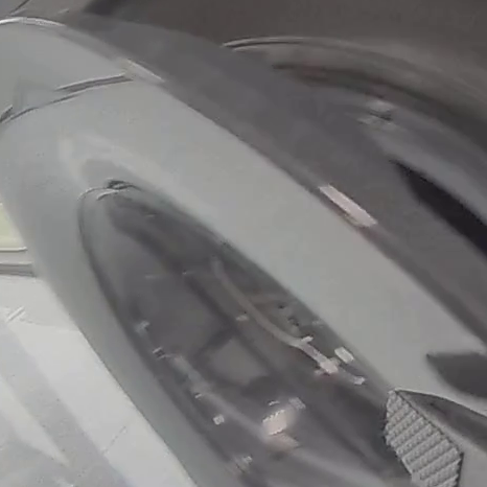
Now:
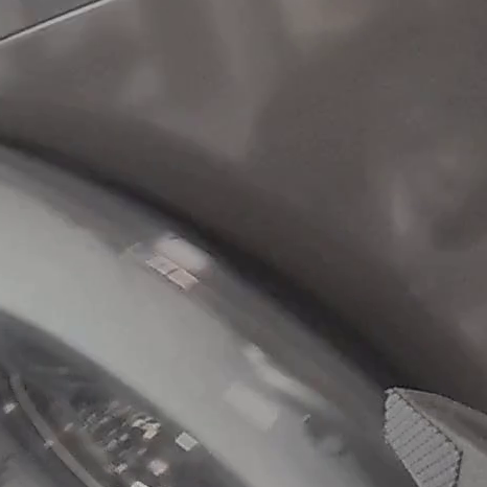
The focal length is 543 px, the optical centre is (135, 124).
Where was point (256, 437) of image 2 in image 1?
moved
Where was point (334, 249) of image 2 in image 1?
out of view
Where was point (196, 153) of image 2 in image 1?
out of view
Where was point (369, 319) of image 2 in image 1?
out of view
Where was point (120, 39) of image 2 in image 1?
out of view
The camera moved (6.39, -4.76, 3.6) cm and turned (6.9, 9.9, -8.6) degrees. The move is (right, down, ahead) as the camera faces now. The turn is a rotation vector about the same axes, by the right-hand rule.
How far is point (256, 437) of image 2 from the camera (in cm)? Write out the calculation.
Same point in image 1: it moved, so can't triangulate
Estimated depth ≈ 12.5 cm
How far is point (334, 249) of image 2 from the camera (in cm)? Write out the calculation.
Same point in image 1: out of view, so can't triangulate
Estimated depth ≈ 12.8 cm
